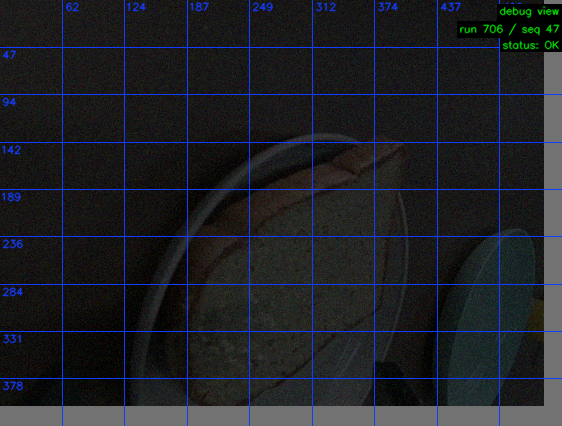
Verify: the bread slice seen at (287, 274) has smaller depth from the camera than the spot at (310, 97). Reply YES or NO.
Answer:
YES
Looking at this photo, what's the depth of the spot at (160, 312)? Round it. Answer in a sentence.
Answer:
The depth is 21cm.
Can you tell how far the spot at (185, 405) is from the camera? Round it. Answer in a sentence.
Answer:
Its depth is about 24cm.
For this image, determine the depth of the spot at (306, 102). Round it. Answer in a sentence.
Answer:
I'd say 27cm.
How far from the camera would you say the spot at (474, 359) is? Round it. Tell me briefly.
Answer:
53cm from the camera.
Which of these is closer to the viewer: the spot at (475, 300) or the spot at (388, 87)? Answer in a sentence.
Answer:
It looks like the spot at (388, 87) is nearer.
